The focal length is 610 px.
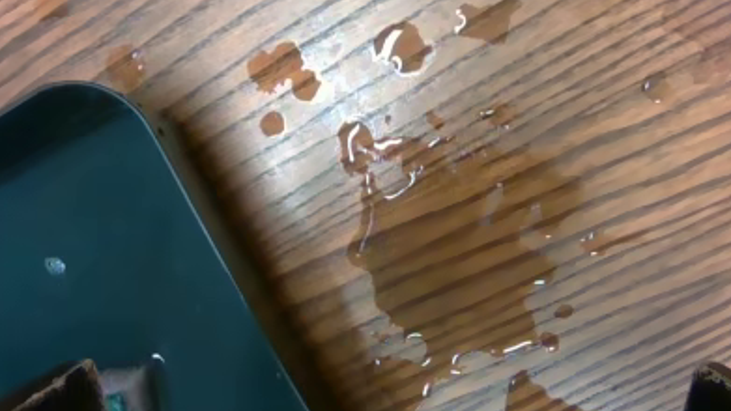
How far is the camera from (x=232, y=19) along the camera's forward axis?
205 mm

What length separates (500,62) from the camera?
0.656 feet

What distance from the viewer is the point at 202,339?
0.218m

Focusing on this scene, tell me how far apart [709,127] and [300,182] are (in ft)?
0.460

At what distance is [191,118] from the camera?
21.1cm

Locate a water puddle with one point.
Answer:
[451,249]

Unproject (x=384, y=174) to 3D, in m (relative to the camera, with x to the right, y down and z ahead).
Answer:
(0.007, -0.011, 0.209)

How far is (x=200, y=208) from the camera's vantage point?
189 mm

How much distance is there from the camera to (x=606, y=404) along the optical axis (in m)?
0.215

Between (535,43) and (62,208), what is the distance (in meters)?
0.172

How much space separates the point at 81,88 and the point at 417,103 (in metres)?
0.103

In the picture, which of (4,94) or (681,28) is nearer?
(681,28)

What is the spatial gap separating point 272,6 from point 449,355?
0.446ft

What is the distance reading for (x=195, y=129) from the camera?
21.2cm

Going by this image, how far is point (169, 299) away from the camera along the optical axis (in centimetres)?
21.7

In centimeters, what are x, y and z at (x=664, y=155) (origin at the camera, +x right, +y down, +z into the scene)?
(10.1, -1.7, 20.0)
